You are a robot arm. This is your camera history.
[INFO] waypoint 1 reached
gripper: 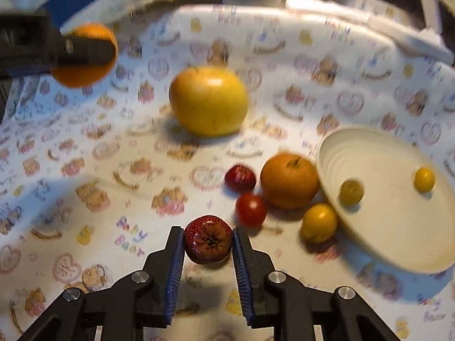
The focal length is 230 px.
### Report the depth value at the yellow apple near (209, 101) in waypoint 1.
It's about 22.5 cm away.

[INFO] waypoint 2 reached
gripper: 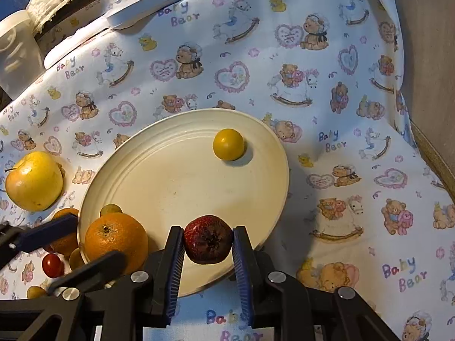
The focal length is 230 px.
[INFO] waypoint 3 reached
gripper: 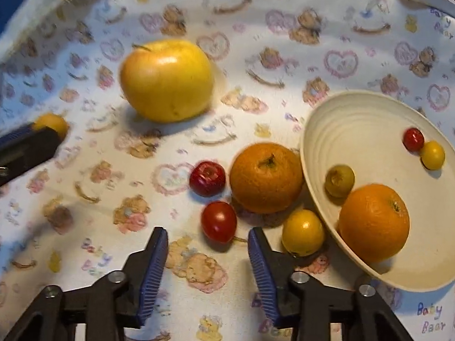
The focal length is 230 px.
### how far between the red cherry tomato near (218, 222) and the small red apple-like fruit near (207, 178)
Roughly 3.4 cm in a straight line.

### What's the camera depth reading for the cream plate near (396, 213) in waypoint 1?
I'd say 16.7 cm.

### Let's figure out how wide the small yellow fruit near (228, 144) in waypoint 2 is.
Roughly 3.1 cm.

